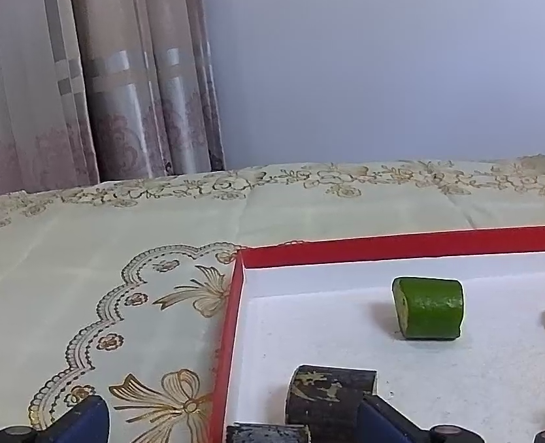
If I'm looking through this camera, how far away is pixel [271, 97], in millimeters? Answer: That's 1286 millimeters.
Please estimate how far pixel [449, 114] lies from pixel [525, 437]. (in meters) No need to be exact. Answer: Roughly 1.08 meters in a straight line.
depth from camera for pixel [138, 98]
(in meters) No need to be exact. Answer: Roughly 0.90 meters from the viewpoint.
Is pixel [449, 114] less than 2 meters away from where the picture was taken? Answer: Yep
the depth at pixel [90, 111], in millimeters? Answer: Approximately 886 millimeters.
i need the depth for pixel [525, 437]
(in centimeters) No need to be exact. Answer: Roughly 18 centimeters.
